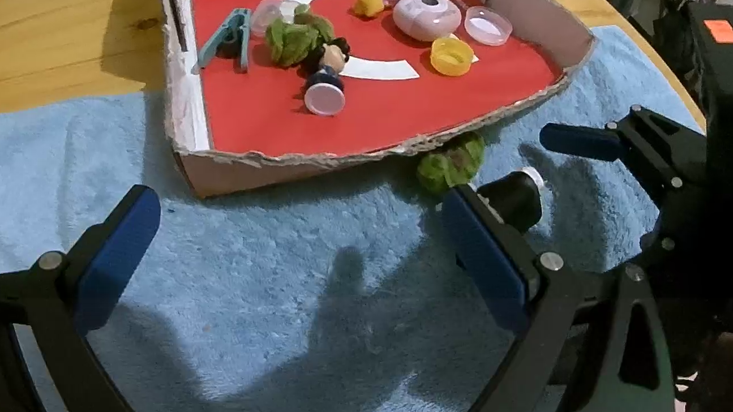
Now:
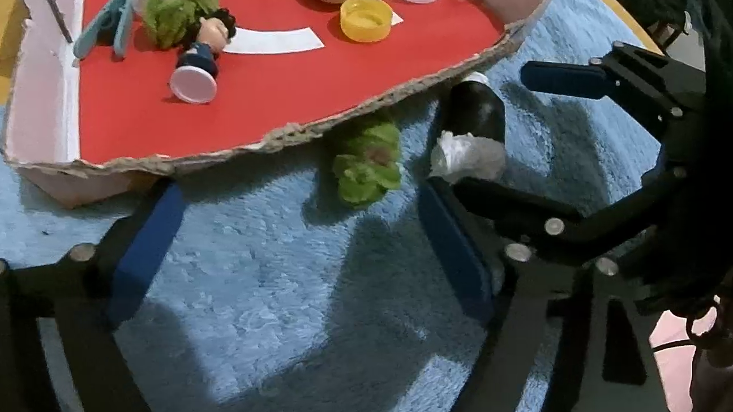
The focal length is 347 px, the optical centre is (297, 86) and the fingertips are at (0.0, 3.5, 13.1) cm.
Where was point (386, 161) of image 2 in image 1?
[461, 169]
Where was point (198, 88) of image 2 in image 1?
[329, 102]
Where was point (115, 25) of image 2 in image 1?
[238, 41]
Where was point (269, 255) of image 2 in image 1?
[378, 236]
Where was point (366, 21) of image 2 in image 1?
[451, 58]
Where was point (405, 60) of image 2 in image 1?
[484, 92]
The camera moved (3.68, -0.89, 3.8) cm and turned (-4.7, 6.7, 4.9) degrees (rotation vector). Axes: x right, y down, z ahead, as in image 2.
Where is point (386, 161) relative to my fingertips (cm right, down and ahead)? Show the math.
Same point in image 1: (461, 169)
Lens distortion: too large to triangulate
Depth: about 12.4 cm
Right of the camera: about 3.3 cm
Down from the camera: about 2.8 cm
From the fingertips = (right, down, depth) - fingertips = (3.3, 2.8, 12.4) - (0.0, 3.5, 13.1) = (3.3, -0.7, -0.7) cm
If I closed now, would that point be between the fingertips? maybe
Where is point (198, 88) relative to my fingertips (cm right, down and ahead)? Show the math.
Same point in image 1: (329, 102)
Lens distortion: small
Corrected for the turn = (329, 102) rotated by (4.7, -6.7, -4.9) degrees = (288, 72)
Disparity in x = 288 - 198 = 90 px
Pixels from centre = 288 - 297 = -9 px
Depth = (focal length * move right - pixels from centre * move ahead) / disparity = (347 * 3.68 - (-9) * 3.8) / 90 = (1276.96 - (-34.2)) / 90 = 1311.16 / 90 = 14.6 cm
Right of the camera = (x - centre x) * depth / focal length = (198 - 297) * 14.6 / 347 = -4.2 cm
Down from the camera = (y - centre y) * depth / focal length = (88 - 86) * 14.6 / 347 = 0.1 cm
From the fingertips = (right, down, depth) - fingertips = (-4.2, 0.1, 14.6) - (0.0, 3.5, 13.1) = (-4.2, -3.4, 1.5) cm
If I closed now, would that point be between the fingertips? no
